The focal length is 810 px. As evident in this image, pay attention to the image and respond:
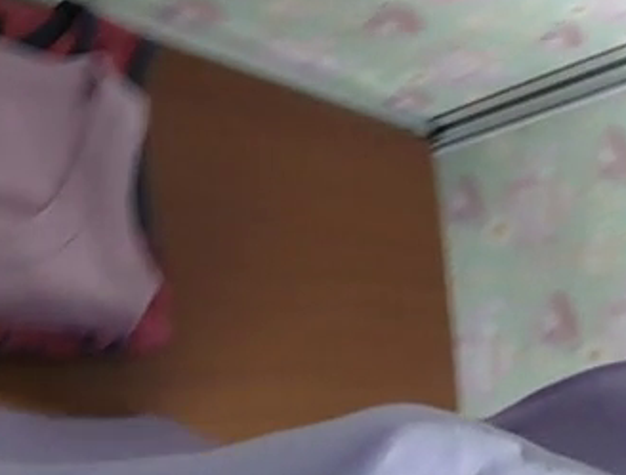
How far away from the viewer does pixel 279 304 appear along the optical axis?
0.669m

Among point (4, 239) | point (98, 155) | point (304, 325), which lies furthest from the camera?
point (304, 325)

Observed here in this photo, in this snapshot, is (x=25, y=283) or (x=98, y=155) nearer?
(x=25, y=283)

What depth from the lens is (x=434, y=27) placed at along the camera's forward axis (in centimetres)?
73.7

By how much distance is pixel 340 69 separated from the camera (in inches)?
31.63

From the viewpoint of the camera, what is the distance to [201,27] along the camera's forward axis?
26.75 inches

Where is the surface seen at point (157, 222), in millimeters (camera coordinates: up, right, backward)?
(11, -115, -590)

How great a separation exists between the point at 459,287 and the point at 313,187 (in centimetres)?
28.8

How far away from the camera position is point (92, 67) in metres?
0.511

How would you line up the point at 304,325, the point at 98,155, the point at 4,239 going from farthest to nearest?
the point at 304,325 > the point at 98,155 > the point at 4,239

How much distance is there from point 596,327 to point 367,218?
280 millimetres

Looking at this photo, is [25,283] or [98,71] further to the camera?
[98,71]

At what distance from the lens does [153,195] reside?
592 mm

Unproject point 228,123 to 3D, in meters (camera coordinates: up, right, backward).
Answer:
(0.095, -0.071, -0.665)

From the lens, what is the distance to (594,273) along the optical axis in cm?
82.7

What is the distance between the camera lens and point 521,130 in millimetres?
903

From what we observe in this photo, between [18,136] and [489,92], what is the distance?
58.5cm

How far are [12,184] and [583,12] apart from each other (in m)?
0.550

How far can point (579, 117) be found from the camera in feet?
2.808

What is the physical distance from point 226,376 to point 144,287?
5.20 inches

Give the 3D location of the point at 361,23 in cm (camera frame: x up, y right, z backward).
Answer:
(19.4, 4.6, -72.0)

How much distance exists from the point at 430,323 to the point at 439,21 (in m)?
0.304

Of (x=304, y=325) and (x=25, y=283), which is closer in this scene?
(x=25, y=283)
